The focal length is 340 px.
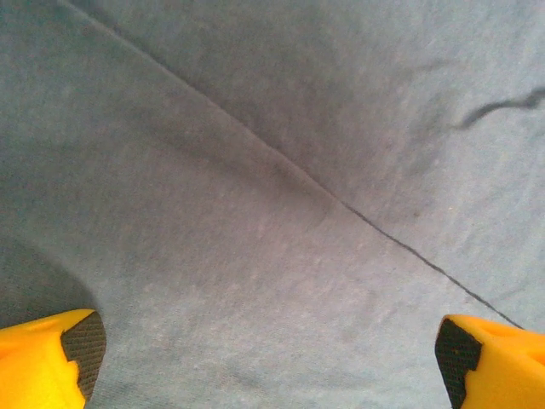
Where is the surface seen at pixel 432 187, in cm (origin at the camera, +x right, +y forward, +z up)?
(7.3, 14.6, 0.9)

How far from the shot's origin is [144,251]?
0.330 feet

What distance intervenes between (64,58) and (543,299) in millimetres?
278

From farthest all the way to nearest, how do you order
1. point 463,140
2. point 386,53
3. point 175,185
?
1. point 463,140
2. point 386,53
3. point 175,185

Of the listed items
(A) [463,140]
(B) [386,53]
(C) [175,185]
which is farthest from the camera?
(A) [463,140]

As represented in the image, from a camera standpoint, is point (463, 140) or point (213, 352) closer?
point (213, 352)

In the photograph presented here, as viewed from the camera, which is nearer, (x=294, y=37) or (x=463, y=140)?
(x=294, y=37)

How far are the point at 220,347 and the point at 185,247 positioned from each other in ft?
0.133

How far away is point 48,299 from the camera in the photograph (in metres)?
0.092

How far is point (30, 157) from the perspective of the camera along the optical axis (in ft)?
0.274

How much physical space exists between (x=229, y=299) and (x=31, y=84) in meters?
0.084

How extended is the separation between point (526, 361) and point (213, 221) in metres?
0.084

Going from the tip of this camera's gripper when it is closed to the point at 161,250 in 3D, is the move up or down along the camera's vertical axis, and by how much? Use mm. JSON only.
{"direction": "up", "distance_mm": 21}

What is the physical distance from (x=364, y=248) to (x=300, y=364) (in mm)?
54

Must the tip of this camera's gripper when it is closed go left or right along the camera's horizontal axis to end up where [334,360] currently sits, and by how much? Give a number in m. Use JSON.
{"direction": "right", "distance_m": 0.028}

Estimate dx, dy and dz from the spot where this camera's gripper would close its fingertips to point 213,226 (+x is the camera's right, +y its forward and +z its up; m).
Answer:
(-0.018, 0.014, 0.028)

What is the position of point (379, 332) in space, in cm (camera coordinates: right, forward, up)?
(5.1, 15.2, -5.7)

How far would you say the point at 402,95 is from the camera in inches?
5.06

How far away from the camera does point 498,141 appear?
0.159 m

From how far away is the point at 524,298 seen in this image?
0.662ft

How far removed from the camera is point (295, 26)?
10.5 centimetres

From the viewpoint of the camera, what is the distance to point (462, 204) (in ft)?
0.517

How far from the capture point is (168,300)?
0.351ft

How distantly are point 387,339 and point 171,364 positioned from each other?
9.9cm

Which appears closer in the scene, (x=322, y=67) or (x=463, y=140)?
(x=322, y=67)

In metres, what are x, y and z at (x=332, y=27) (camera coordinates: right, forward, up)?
(0.022, 0.110, 0.059)

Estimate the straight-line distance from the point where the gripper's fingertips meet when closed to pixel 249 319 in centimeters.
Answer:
2.9
